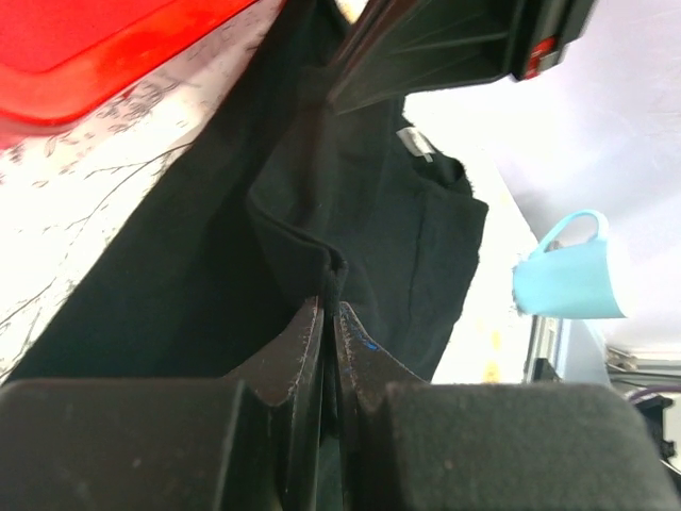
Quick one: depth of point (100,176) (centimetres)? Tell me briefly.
19.1 cm.
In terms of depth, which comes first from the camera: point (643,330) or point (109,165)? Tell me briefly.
I'd say point (109,165).
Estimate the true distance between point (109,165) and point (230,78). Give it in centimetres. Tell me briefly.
9.7 cm or so.
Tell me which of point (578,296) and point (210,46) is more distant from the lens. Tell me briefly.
Point (578,296) sits farther back.
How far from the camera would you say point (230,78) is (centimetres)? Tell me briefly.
Roughly 25.1 cm.
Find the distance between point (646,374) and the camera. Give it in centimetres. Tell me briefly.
Roughly 66.2 cm.
